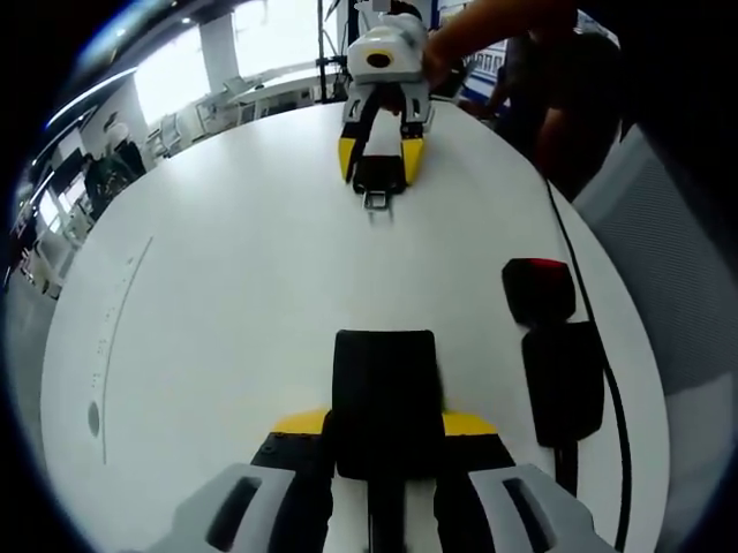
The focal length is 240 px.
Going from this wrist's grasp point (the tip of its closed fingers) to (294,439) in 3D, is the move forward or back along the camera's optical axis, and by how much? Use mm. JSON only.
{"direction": "back", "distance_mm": 40}

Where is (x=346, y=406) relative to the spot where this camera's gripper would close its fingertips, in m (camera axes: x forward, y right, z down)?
(-0.018, -0.018, -0.009)

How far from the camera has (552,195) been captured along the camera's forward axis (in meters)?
0.240

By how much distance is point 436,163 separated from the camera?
262mm

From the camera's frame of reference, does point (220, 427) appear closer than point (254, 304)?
Yes

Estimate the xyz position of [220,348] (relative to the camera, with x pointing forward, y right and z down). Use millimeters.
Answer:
(143, -112, 39)

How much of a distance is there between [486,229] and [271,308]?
18.8 cm

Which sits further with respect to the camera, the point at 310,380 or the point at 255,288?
the point at 255,288

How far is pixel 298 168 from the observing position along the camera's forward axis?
26.2cm

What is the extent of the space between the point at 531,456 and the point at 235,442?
0.182 m

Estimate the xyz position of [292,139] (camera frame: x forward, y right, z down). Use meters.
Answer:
(0.323, -0.143, -0.251)

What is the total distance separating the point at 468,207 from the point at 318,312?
168 millimetres

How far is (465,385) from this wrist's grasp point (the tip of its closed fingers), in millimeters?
50

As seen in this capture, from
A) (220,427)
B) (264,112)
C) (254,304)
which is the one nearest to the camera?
(220,427)

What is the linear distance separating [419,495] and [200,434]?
0.468ft

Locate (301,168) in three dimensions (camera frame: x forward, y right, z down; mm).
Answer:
(261, -96, -153)

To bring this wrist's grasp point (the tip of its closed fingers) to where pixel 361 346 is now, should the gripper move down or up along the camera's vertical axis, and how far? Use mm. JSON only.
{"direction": "up", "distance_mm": 34}

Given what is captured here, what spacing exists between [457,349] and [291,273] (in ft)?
0.423

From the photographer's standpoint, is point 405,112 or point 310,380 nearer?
point 310,380

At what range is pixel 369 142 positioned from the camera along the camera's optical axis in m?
0.297

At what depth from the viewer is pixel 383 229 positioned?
0.197 metres

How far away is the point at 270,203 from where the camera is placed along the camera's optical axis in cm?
22.5

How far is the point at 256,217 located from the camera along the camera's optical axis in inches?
8.42

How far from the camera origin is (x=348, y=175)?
0.230 metres

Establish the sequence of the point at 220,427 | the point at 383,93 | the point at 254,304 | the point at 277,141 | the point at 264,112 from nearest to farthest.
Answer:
1. the point at 220,427
2. the point at 254,304
3. the point at 383,93
4. the point at 277,141
5. the point at 264,112

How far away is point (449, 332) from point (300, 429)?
0.105 m

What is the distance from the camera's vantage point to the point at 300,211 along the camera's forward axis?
0.214m
